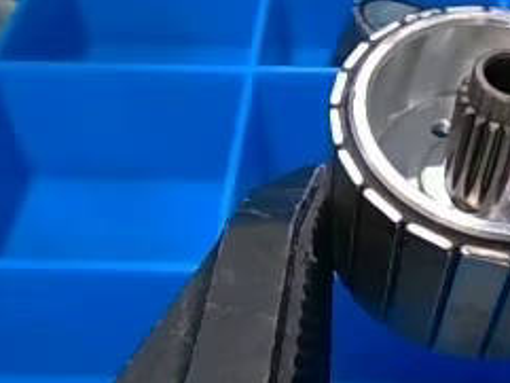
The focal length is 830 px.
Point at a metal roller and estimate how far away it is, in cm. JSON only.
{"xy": [498, 163], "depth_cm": 8.2}
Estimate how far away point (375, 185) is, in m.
0.082
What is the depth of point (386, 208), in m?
0.080
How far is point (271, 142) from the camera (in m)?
0.169
